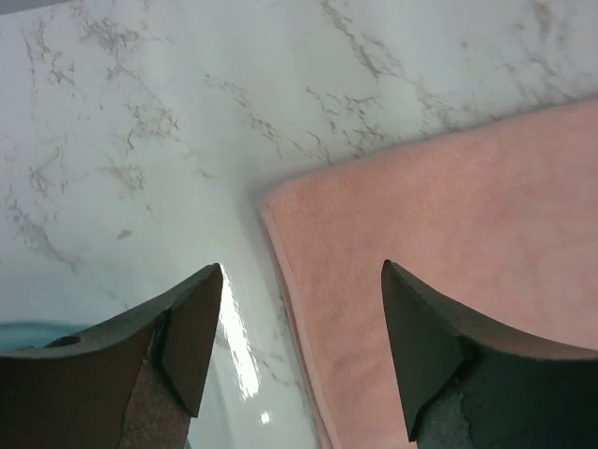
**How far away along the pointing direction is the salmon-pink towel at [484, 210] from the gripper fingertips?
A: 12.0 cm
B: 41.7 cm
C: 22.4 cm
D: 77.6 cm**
A

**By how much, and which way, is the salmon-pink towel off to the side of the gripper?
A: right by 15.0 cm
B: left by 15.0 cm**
A

